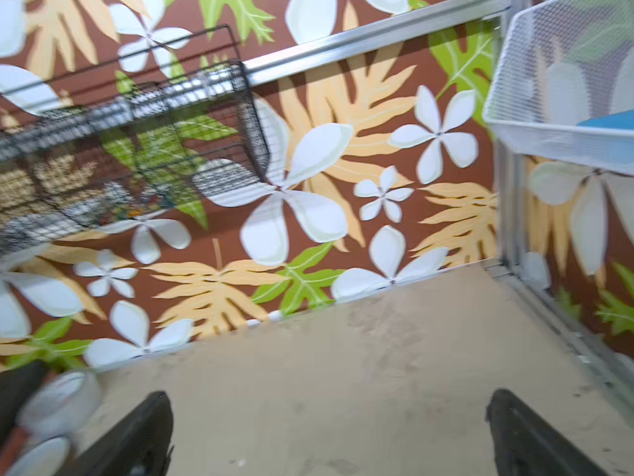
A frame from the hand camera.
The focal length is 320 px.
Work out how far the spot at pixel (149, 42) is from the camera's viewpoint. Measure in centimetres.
43.3cm
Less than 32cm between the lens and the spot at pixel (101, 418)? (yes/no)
no
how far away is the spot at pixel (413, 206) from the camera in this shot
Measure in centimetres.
55.9cm
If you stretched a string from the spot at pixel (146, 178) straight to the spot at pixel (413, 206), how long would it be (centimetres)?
43.5cm
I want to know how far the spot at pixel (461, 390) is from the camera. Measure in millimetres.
391mm
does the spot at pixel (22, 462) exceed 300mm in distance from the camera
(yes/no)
yes
